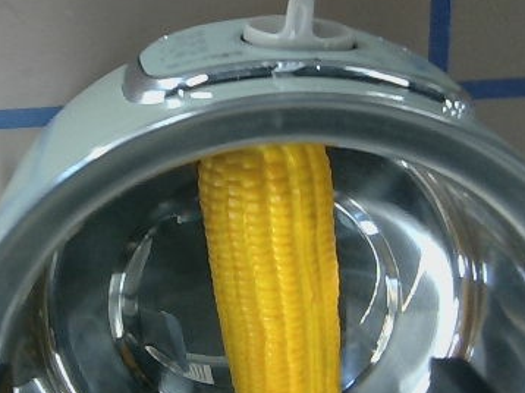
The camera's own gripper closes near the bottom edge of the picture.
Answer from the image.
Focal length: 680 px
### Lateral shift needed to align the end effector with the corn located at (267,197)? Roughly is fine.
24 millimeters to the right

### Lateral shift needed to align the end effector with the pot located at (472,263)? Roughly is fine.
107 millimeters to the right

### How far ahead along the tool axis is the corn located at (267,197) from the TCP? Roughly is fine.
76 millimeters

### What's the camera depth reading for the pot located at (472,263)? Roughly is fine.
262 millimeters

